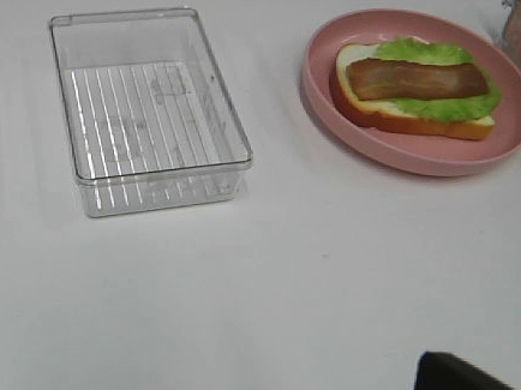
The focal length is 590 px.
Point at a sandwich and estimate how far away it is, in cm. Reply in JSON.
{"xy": [409, 85], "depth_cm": 52.2}
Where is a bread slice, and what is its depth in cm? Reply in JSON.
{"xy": [381, 115], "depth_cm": 51.3}
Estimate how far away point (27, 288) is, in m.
0.412
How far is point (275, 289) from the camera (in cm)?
42.9
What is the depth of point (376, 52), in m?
0.549
